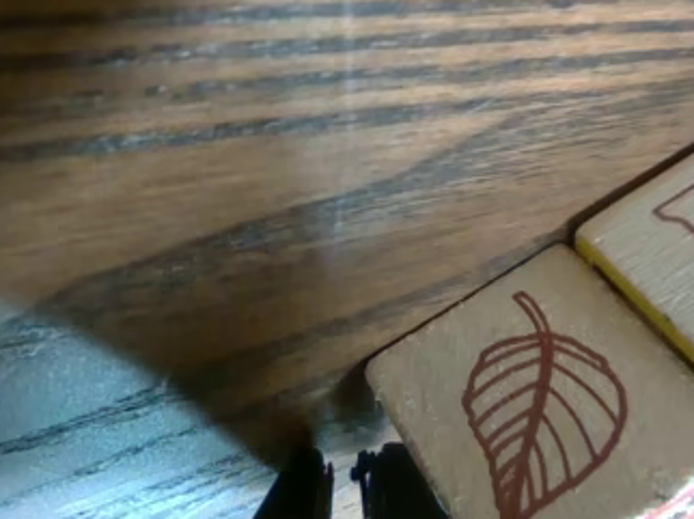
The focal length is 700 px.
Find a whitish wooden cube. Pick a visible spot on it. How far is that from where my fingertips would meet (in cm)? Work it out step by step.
Where the fingertips would meet: pixel (329, 480), depth ~ 9.5 cm
Whitish wooden cube: pixel (580, 449), depth ~ 7.3 cm
Forward = object depth - fingertip depth = 7.3 - 9.5 = -2.2 cm
Right of the fingertips ~ 2.7 cm
Down from the fingertips ~ -1.1 cm
Distance = sqrt(forward**2 + right**2 + down**2) = sqrt((-2.2)**2 + 2.7**2 + (-1.1)**2) = 3.7 cm
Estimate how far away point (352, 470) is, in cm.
10.2
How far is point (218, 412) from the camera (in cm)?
8.0
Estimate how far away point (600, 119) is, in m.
0.07
